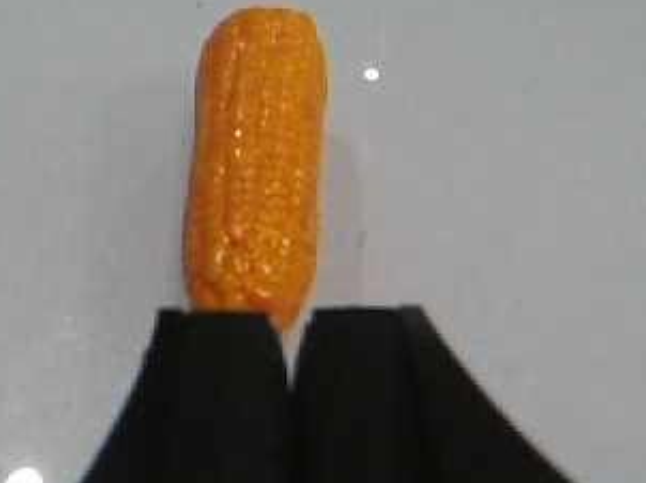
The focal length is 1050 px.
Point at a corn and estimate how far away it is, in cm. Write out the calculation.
Location: (251, 225)
Endpoints: (193, 161), (319, 171)
Size in pixels = sqrt((319 - 193)^2 + (171 - 161)^2) = 126 px
Actual size: about 3.7 cm
Distance from the camera = focal length * actual size / size in pixels = 1050 * 3.7 / 126 = 30.8 cm
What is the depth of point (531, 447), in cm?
9.0
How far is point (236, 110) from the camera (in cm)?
31.5
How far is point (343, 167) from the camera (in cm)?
36.0
